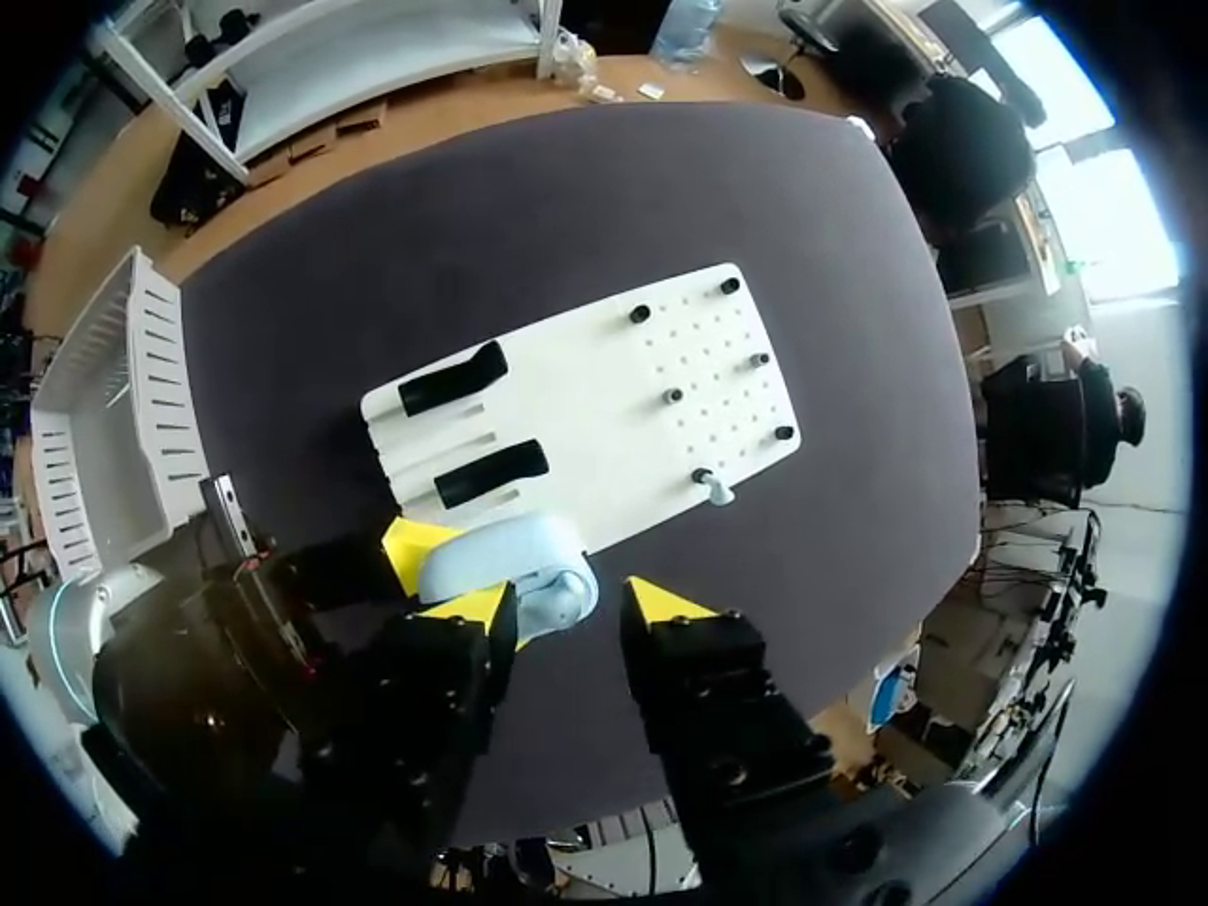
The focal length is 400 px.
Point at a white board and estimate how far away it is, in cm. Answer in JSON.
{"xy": [586, 385], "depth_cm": 26.2}
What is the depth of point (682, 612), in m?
0.088
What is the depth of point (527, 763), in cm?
26.9
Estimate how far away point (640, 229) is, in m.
0.274
